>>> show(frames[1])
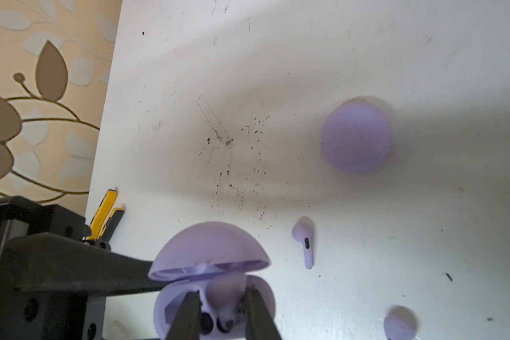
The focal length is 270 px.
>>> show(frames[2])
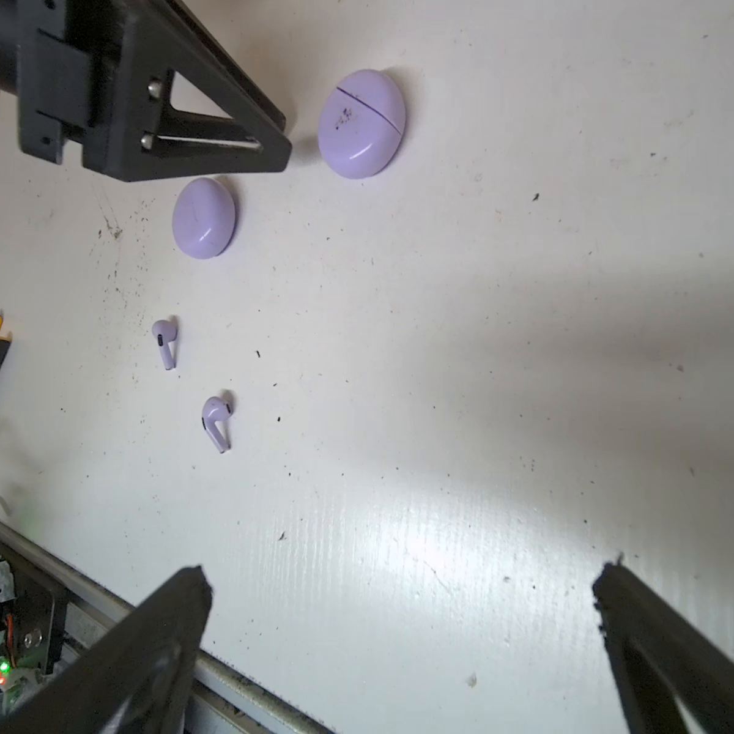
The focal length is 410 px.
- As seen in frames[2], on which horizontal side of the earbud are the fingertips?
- right
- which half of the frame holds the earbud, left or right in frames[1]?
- right
